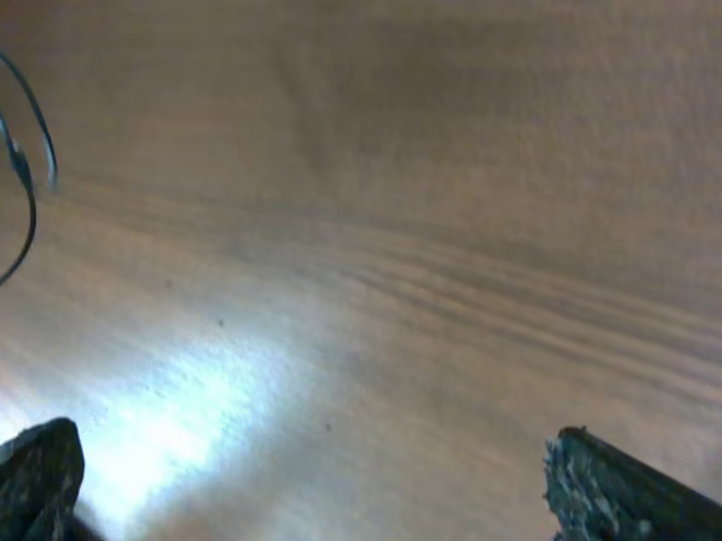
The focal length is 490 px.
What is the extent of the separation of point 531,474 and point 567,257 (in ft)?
0.368

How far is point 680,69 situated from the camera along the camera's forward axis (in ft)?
0.749

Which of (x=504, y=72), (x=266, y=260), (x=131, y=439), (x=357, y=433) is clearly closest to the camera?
(x=504, y=72)

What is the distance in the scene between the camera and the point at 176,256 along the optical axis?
39.4 cm

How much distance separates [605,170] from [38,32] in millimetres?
593

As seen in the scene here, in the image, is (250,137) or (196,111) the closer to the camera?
(250,137)

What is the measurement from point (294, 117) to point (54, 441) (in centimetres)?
28.8

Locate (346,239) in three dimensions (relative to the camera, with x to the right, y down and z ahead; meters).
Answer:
(-0.010, -0.020, 0.313)

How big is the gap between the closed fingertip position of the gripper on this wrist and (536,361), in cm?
19.0

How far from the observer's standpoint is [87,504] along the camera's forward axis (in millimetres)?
456

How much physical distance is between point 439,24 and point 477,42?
0.027m

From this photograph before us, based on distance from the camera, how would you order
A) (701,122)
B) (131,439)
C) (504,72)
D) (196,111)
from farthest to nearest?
(131,439) > (196,111) > (504,72) > (701,122)

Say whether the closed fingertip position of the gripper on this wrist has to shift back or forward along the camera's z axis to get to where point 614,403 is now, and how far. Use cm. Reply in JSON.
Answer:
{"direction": "forward", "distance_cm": 14.5}

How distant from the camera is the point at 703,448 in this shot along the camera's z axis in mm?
223

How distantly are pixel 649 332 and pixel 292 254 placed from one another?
8.24 inches

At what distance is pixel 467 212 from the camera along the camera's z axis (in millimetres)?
275

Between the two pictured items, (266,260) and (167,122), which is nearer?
(266,260)

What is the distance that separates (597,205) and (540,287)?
1.88 inches

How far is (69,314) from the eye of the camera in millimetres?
475

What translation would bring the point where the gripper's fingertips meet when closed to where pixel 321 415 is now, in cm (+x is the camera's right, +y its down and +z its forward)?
(-1.9, 6.1, 22.7)

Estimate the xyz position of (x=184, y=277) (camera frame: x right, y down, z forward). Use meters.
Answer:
(-0.145, 0.006, 0.389)

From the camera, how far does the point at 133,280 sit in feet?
1.386

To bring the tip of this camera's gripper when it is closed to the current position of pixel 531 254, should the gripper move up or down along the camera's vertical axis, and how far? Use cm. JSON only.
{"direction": "up", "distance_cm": 4.3}

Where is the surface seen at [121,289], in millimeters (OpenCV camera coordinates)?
(-221, 17, 431)

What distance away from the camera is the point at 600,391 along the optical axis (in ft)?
0.795

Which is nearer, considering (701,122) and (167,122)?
(701,122)

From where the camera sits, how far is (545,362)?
0.254 m
